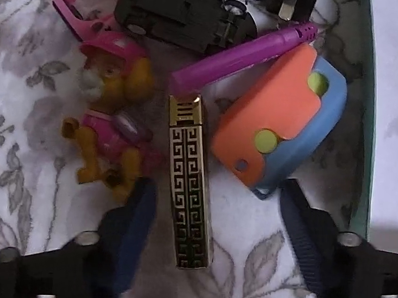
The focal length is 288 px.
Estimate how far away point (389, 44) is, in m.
0.145
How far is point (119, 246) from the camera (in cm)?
7.2
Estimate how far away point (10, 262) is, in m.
0.058
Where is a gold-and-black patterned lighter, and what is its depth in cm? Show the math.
Pixel: (189, 176)
Endpoints: (169, 182), (205, 180)
Size in pixels = √((205 − 169)² + (182 − 180)²) = 36 px
Real size ≈ 1.6 cm
Depth = focal length × real size / size in pixels = 288 × 1.6 / 36 = 12.8 cm
